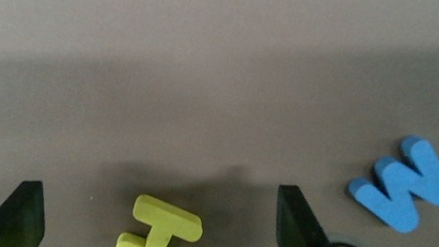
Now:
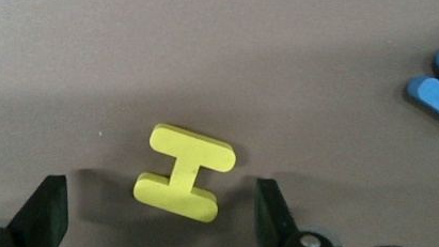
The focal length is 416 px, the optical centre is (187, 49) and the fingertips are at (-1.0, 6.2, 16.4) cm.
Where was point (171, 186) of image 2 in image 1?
out of view
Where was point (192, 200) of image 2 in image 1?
out of view
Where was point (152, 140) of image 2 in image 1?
[134, 211]
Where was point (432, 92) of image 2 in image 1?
[367, 194]
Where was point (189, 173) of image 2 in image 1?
[162, 240]
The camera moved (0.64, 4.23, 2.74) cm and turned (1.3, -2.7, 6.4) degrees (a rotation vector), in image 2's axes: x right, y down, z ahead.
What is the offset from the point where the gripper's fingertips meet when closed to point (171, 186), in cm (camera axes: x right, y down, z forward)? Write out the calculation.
In image 1: out of view, so can't triangulate
Depth by eye ≈ 15.0 cm
Right of the camera = (x - centre x) · depth / focal length = (171 - 187) · 15.0 / 416 = -0.6 cm
Down from the camera = (y - centre y) · depth / focal length = (186 - 49) · 15.0 / 416 = 4.9 cm
Offset = (right, down, depth) - fingertips = (-0.6, 4.9, 15.0) - (-1.0, 6.2, 16.4) = (0.4, -1.3, -1.4) cm
Between the fingers? maybe
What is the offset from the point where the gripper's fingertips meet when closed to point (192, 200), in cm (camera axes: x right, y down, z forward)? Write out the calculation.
In image 1: out of view, so can't triangulate
Depth by eye ≈ 15.0 cm
Right of the camera = (x - centre x) · depth / focal length = (192 - 187) · 15.0 / 416 = 0.2 cm
Down from the camera = (y - centre y) · depth / focal length = (200 - 49) · 15.0 / 416 = 5.4 cm
Offset = (right, down, depth) - fingertips = (0.2, 5.4, 15.0) - (-1.0, 6.2, 16.4) = (1.2, -0.8, -1.4) cm
Between the fingers? yes
